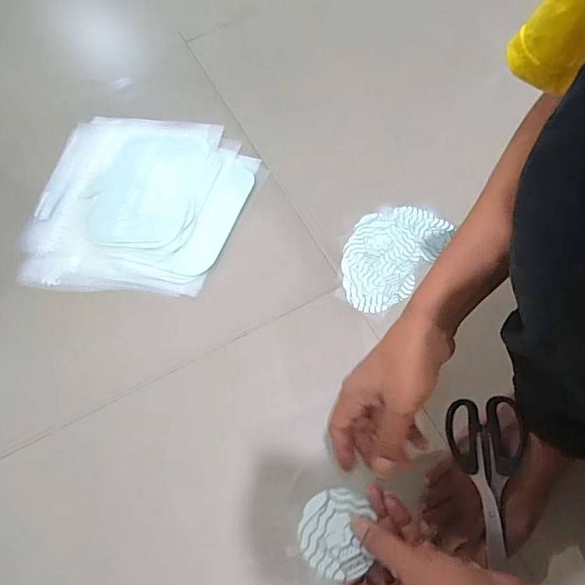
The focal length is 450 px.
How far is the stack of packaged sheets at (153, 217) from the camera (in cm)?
67.8
